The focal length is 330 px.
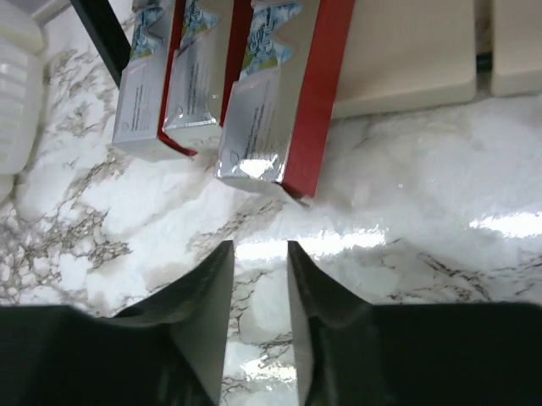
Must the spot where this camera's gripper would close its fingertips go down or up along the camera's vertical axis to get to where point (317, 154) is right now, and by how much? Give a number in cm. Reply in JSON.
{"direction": "up", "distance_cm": 4.7}

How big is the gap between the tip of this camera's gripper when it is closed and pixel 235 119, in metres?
0.073

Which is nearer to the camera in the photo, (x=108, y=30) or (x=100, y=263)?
(x=108, y=30)

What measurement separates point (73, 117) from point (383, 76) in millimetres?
370

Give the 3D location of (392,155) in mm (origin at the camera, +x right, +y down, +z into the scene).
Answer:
(74, -31, 205)

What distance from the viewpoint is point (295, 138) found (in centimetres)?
16.2

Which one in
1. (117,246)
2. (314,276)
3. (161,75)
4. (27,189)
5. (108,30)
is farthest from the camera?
(27,189)

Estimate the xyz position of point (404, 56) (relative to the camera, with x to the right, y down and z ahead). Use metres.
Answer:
(0.072, -0.082, 0.182)

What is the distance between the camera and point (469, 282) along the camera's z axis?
0.178 meters

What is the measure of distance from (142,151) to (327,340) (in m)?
0.225

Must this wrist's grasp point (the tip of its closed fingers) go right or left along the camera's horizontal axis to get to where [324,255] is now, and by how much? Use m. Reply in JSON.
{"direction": "right", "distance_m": 0.040}

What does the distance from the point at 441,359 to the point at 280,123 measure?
0.145 metres

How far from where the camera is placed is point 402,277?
0.195 meters

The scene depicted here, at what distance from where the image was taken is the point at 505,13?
160mm

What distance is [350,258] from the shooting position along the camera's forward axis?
211 millimetres

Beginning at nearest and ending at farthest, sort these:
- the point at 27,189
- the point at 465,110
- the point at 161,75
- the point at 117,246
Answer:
the point at 465,110 < the point at 161,75 < the point at 117,246 < the point at 27,189

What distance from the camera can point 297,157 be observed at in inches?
6.53

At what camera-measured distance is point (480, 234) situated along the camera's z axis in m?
0.177

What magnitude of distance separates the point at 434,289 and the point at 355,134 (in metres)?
0.106

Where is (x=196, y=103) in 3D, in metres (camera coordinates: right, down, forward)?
(-0.045, -0.060, 0.197)

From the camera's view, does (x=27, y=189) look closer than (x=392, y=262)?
No

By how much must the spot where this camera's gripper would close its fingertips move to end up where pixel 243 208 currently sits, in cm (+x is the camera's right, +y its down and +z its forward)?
(-1.7, -1.7, 10.8)

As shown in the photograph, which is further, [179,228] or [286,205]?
[179,228]

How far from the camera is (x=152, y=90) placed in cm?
21.9

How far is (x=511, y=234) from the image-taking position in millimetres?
171

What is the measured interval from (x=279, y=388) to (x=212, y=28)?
0.781ft

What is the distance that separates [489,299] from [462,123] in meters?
0.098
